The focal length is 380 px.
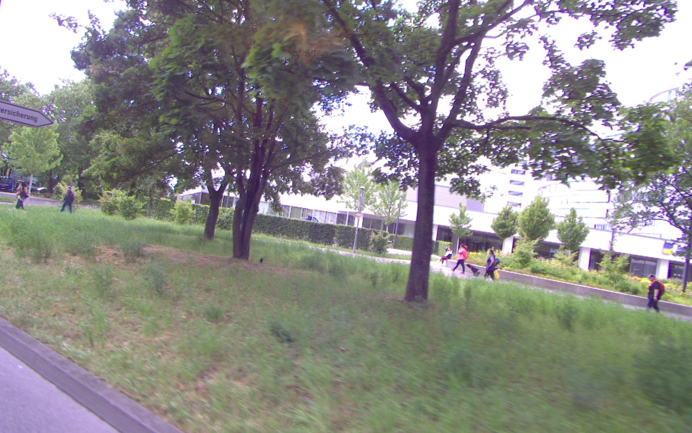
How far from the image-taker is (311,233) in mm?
27480

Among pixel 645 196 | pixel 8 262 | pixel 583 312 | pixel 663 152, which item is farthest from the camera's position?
pixel 645 196

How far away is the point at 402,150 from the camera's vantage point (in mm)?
11963

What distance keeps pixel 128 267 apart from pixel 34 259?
59.6 inches

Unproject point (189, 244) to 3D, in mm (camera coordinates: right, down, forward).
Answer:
(-5502, 954, 13558)

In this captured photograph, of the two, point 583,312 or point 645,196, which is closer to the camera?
point 583,312

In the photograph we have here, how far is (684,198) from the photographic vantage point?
16742mm

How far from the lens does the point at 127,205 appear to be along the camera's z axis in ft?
80.7

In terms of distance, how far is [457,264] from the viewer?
20620 millimetres

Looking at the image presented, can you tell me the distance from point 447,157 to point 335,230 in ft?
53.8

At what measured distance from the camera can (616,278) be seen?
1987cm

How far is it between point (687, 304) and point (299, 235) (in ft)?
70.9

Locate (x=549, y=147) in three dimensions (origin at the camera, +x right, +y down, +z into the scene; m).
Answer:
(3.26, -1.06, 6.13)

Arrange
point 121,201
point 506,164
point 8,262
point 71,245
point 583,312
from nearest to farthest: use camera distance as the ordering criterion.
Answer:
point 8,262, point 71,245, point 583,312, point 506,164, point 121,201

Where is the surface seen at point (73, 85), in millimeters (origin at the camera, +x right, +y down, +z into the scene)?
(-27241, -12609, 38971)

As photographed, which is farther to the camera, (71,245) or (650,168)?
(71,245)

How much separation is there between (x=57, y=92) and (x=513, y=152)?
42.7m

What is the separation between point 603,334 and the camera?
7.67 m

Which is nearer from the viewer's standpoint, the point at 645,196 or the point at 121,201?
the point at 645,196

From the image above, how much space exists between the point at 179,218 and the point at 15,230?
56.1 feet

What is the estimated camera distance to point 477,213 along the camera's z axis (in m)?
49.0

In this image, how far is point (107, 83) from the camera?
23.7 ft

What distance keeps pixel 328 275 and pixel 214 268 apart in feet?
9.61
